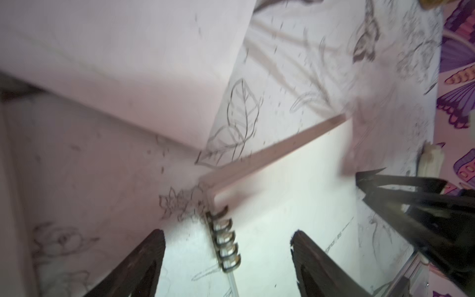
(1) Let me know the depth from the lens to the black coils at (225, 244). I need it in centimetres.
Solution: about 11.9 cm
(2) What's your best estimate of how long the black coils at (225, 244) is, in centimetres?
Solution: about 4.6 cm
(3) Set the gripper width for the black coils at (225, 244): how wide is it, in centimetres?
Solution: about 1.7 cm
